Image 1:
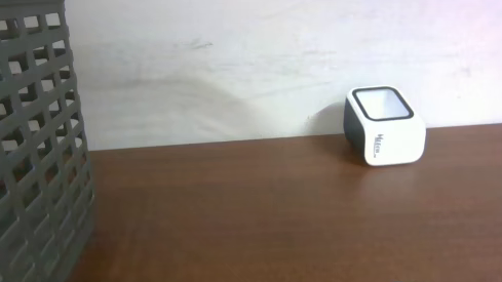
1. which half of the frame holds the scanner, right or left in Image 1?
right
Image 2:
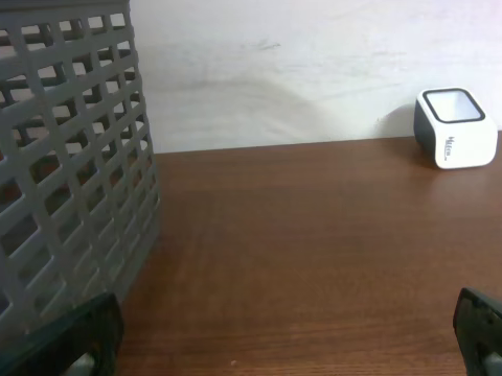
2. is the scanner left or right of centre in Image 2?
right
